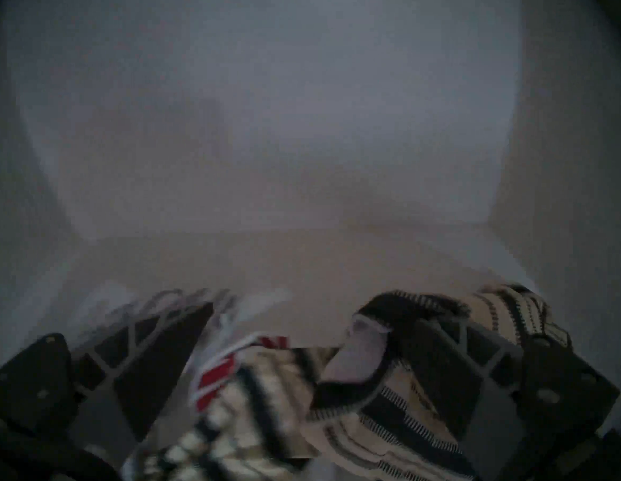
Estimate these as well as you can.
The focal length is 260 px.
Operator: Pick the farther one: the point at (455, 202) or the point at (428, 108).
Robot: That would be the point at (455, 202).
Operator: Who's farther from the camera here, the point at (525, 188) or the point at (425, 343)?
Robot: I think the point at (525, 188).
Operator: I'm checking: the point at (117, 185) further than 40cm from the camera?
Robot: yep
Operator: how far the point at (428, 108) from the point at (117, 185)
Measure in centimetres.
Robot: Roughly 60.9cm in a straight line.
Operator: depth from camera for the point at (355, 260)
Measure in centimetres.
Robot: The camera is 43.5cm from the point at (355, 260).
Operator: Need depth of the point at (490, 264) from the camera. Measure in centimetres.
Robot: 39.4cm from the camera.
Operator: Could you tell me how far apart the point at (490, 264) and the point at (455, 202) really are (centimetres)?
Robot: Roughly 13.4cm.
